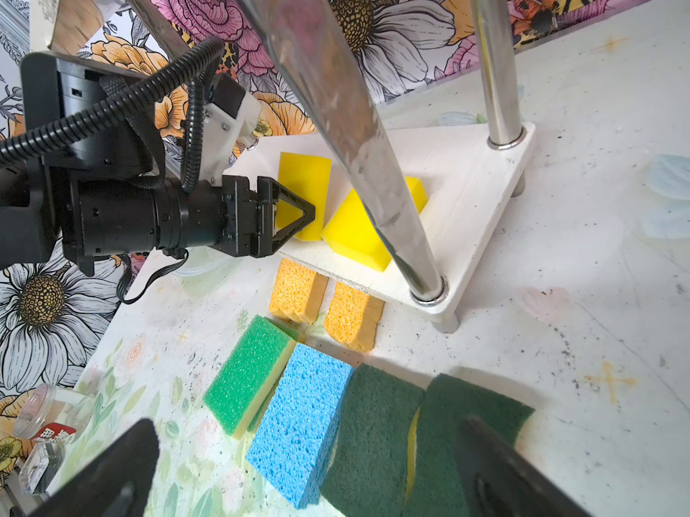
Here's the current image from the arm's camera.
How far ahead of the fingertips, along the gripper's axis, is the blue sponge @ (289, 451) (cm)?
12.0 centimeters
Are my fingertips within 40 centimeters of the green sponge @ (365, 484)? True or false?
true
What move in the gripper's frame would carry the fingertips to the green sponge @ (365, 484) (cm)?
4.9 centimeters to the right / 17.3 centimeters down / 8.2 centimeters forward
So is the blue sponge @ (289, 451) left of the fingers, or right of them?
left
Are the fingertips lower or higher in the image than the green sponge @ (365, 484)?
higher
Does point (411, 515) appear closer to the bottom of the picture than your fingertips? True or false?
true
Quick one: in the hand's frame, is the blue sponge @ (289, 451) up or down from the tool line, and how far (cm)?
19.1 centimeters down
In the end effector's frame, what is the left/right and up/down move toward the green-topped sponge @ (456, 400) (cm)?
11.9 centimeters to the right / 11.2 centimeters down
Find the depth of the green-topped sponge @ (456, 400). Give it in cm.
24.0 centimeters
